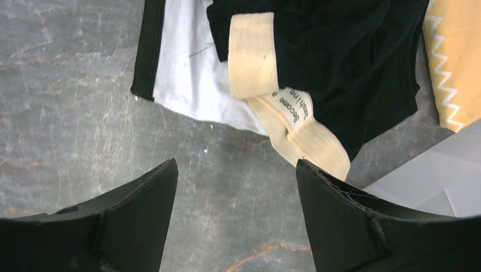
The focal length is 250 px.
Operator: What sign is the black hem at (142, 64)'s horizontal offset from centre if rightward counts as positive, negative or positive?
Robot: negative
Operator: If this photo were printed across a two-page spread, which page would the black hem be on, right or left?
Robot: left
